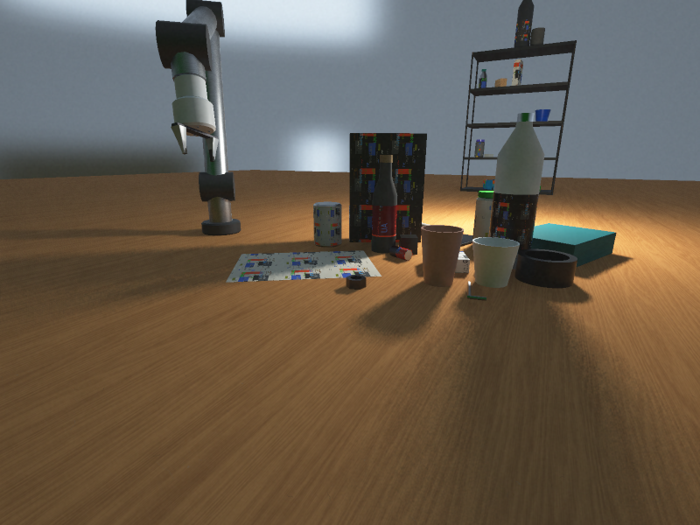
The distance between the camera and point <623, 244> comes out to 1.005m.
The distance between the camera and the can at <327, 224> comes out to 0.935m.
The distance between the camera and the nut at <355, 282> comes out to 0.648m.
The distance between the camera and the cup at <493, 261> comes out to 0.644m.
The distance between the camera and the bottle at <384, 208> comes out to 0.870m.
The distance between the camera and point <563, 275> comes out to 0.657m.
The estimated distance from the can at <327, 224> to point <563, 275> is 0.532m.
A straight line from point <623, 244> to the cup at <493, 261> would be 0.615m long.
